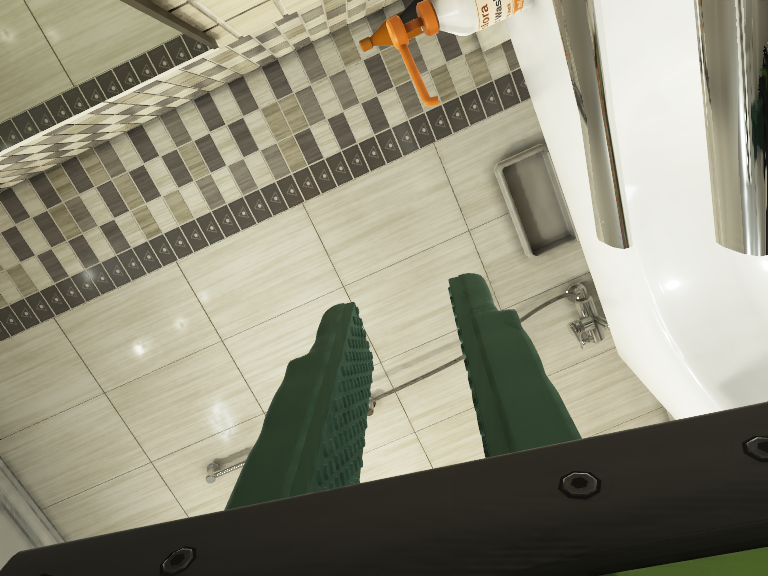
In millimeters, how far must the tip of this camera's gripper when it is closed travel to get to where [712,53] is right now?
154

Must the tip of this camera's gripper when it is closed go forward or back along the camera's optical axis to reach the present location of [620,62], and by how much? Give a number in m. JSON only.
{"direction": "forward", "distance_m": 0.209}

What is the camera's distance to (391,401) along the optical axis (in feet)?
6.02

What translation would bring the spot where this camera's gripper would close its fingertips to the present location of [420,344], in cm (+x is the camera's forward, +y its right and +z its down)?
(159.7, 10.9, 17.0)

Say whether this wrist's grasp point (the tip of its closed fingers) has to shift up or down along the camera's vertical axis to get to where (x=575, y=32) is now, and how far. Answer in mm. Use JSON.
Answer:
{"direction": "up", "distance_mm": 101}

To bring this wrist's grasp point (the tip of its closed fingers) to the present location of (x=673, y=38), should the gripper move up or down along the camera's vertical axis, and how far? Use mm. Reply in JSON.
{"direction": "up", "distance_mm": 158}

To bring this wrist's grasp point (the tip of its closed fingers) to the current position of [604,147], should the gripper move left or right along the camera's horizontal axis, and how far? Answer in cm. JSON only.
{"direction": "right", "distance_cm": 7.2}

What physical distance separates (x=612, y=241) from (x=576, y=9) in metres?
0.09

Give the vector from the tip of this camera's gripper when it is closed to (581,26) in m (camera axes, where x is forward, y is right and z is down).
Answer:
(0.006, 0.059, -0.101)

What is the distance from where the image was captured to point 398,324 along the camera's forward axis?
1.76m

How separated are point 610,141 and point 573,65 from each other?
0.03 meters

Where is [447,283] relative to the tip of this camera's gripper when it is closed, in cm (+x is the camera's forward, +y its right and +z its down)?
(154.3, 18.9, -2.5)

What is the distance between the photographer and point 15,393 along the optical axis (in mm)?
1751

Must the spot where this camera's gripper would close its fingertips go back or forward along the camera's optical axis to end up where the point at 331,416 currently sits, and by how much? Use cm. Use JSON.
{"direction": "back", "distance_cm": 6.4}

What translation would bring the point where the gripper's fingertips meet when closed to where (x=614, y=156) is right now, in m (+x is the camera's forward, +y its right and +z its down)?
(0.017, 0.076, -0.059)

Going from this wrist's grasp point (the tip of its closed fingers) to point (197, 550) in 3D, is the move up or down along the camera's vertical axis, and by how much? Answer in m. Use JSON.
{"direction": "down", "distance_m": 0.022}

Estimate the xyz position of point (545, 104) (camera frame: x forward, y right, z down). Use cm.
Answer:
(57.7, 16.8, -19.1)

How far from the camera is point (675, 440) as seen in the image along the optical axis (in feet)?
0.22

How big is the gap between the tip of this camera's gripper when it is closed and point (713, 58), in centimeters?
15.3
